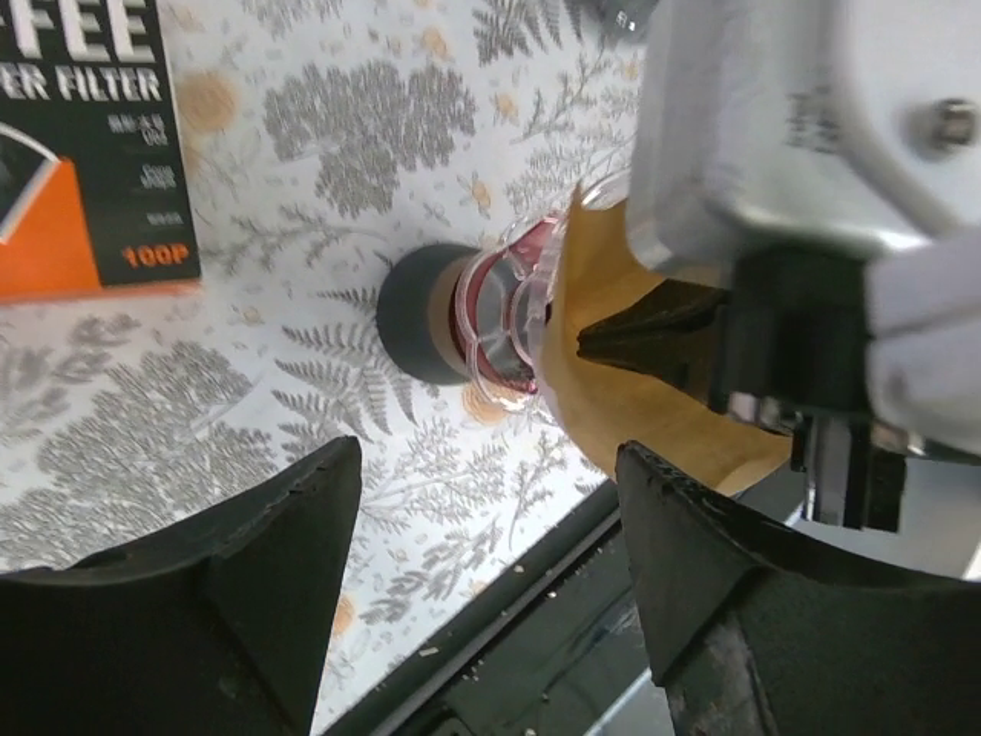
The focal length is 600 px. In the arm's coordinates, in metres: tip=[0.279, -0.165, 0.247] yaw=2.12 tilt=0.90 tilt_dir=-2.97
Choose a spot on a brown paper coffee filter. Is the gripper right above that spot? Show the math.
Brown paper coffee filter: at (610, 407)
Where the gripper would land: (322, 384)
Gap right in the image ≈ 0.066 m
Gap up in the image ≈ 0.005 m (measured parallel to the ground, though from here the point appears below the landing spot)
Image right, in the arm's axes = (cos(yaw), sin(yaw)) = (cos(2.12), sin(2.12)) = (-0.522, 0.853)
Image up, in the arm's axes = (-sin(yaw), cos(yaw)) = (-0.853, -0.522)
Move = gap right × image right + gap up × image up = 0.066 × (-0.522, 0.853) + 0.005 × (-0.853, -0.522) = (-0.039, 0.054) m
Goal = tip + move = (0.279, -0.165) + (-0.039, 0.054) = (0.240, -0.111) m
Length of the move = √((-0.039)² + 0.054²) = 0.067 m
Lined up (within 0.02 m)? 0.067 ≥ 0.02, so no
